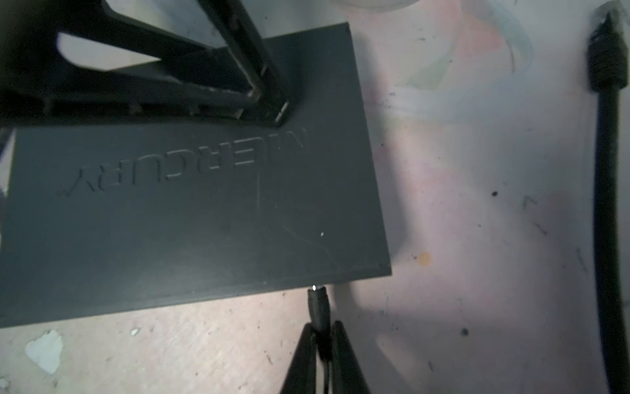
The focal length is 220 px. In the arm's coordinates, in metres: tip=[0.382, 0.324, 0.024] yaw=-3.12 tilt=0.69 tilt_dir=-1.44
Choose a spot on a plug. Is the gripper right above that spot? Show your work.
Plug: at (317, 305)
Spot straight below the gripper: (319, 327)
Offset right in the picture ≈ 0.001 m
Offset up in the picture ≈ 0.011 m
Picture right, in the arm's axes = (cos(yaw), sin(yaw)) = (cos(-3.12), sin(-3.12)) = (-1.000, -0.022)
Picture up, in the arm's axes = (-sin(yaw), cos(yaw)) = (0.022, -1.000)
Move = offset right * picture right + offset up * picture up = 0.001 * (-1.000, -0.022) + 0.011 * (0.022, -1.000) = (-0.001, -0.011) m
New position = tip + move = (0.382, 0.324) + (-0.001, -0.011) = (0.381, 0.313) m
Distance to move = sqrt((-0.001)^2 + (-0.011)^2) = 0.011 m
Lined up (within 0.02 m)? 0.011 < 0.02, so yes
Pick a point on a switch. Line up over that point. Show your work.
Switch: at (190, 211)
Spot straight below the gripper: (319, 327)
Offset right in the picture ≈ -0.052 m
Offset up in the picture ≈ 0.047 m
Picture right, in the arm's axes = (cos(yaw), sin(yaw)) = (cos(-3.12), sin(-3.12)) = (-1.000, -0.022)
Picture up, in the arm's axes = (-sin(yaw), cos(yaw)) = (0.022, -1.000)
Move = offset right * picture right + offset up * picture up = -0.052 * (-1.000, -0.022) + 0.047 * (0.022, -1.000) = (0.053, -0.046) m
New position = tip + move = (0.382, 0.324) + (0.053, -0.046) = (0.435, 0.278) m
Distance to move = sqrt(0.053^2 + (-0.046)^2) = 0.070 m
Lined up before moving (within 0.02 m)? 0.070 >= 0.02, so no
